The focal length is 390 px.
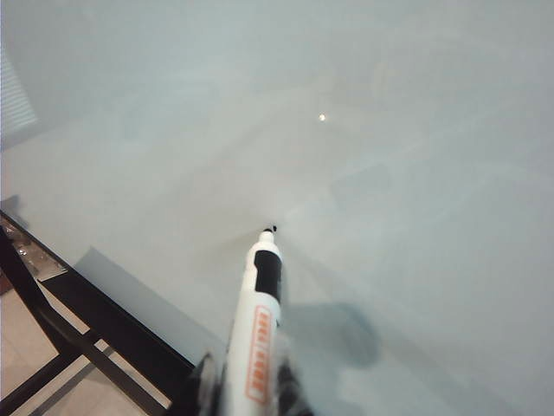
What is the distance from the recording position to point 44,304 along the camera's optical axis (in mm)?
929

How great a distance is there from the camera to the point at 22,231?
1.795ft

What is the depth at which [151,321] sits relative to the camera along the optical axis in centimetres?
41.0

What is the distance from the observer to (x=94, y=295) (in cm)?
47.2

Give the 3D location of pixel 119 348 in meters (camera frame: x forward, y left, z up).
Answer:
(0.420, 0.172, -0.151)

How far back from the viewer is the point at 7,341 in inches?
45.98

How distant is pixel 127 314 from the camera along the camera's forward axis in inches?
17.70

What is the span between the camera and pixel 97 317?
0.449 m

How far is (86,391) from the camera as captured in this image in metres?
1.101

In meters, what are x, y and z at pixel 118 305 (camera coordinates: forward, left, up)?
(0.457, 0.189, -0.114)

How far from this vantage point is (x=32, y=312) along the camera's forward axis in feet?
3.075

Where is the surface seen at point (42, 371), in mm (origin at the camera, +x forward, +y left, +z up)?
(1048, 636, -437)
